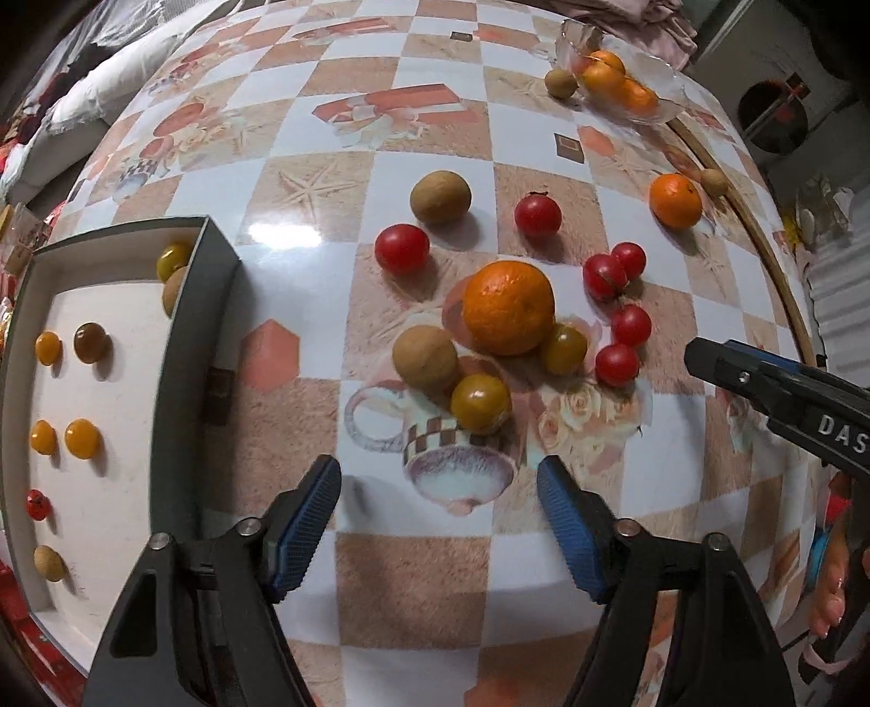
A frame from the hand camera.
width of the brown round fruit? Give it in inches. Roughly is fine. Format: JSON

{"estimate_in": 1}

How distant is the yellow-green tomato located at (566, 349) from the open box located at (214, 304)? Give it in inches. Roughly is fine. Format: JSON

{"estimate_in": 6}

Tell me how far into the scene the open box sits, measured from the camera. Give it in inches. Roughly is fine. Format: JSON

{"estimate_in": 5}

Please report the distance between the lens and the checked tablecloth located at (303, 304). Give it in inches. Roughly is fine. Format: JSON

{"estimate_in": 5}

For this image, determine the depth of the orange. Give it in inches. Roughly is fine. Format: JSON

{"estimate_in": 4}

